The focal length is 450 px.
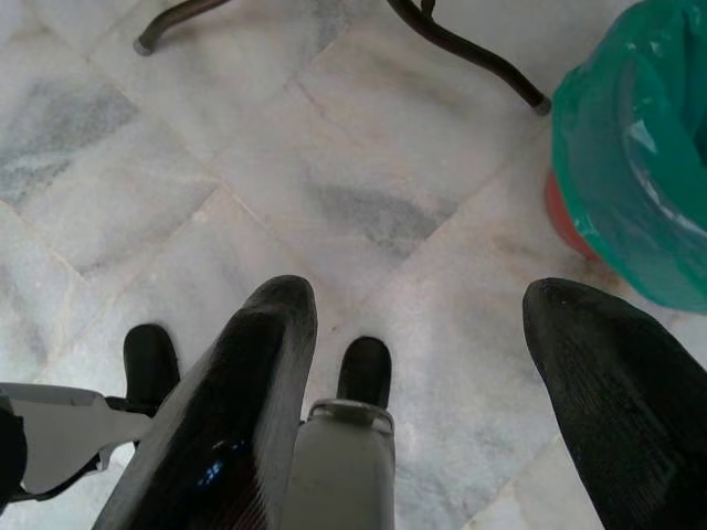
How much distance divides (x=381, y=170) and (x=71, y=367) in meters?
0.540

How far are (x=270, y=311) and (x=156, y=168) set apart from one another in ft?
2.243

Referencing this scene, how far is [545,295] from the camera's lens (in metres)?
0.091

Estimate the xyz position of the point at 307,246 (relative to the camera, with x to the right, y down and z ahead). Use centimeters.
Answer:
(-6.7, -2.2, 65.3)

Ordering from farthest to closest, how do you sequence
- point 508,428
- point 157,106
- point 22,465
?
point 157,106
point 508,428
point 22,465

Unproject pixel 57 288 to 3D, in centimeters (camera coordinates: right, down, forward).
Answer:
(-44.4, 4.0, 66.4)

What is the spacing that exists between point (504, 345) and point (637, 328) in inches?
23.30

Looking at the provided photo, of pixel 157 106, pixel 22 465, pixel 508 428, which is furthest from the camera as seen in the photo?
pixel 157 106

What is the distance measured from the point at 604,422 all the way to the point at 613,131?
400mm

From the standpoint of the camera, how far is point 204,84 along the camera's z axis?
688 millimetres

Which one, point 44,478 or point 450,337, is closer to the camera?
point 44,478

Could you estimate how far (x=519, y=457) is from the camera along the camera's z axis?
612 millimetres

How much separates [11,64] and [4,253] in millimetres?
307

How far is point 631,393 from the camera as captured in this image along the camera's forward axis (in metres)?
0.061

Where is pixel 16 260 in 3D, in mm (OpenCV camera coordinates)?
(-514, -4, 673)

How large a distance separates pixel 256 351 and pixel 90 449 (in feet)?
1.443

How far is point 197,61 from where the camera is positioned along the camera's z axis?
2.272ft

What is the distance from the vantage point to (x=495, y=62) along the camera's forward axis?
56.6cm

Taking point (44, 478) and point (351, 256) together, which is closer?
point (44, 478)

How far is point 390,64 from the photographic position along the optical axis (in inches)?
26.54

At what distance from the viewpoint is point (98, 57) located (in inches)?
27.69

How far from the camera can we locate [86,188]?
2.229ft

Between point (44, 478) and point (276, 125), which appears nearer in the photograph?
point (44, 478)
